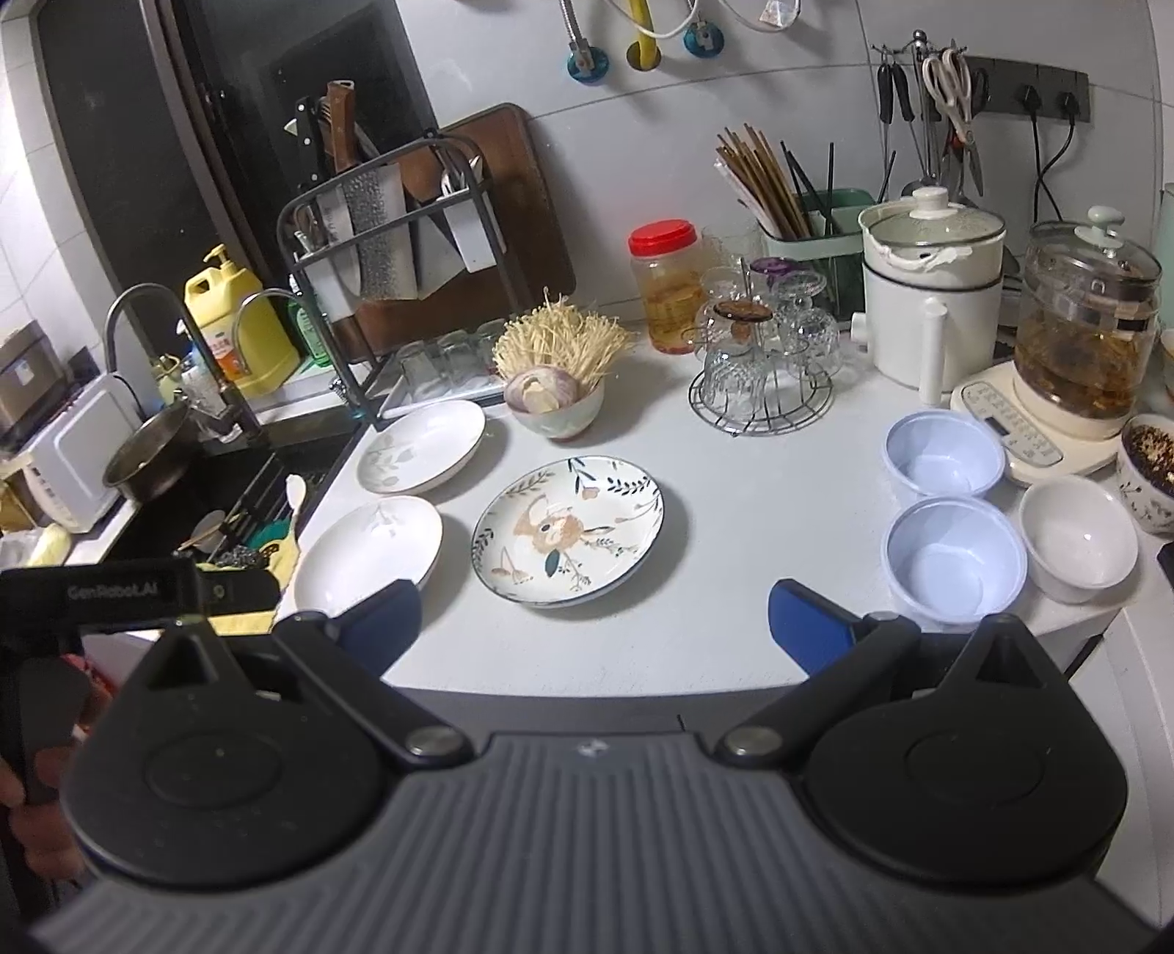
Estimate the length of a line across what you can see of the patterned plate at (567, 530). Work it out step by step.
Real size ~ 18.5 cm
Edges: (473, 561), (663, 503)
Size in the image = sqrt((663 - 473)**2 + (561 - 503)**2) = 199 px
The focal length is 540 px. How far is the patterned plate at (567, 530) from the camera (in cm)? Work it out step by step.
Depth = focal length * real size / size in the image = 540 * 18.5 / 199 = 50.2 cm
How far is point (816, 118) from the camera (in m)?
0.600
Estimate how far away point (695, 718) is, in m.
0.347
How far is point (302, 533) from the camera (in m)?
0.649
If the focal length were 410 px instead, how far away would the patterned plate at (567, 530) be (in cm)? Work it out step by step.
Depth = focal length * real size / size in the image = 410 * 18.5 / 199 = 38.1 cm
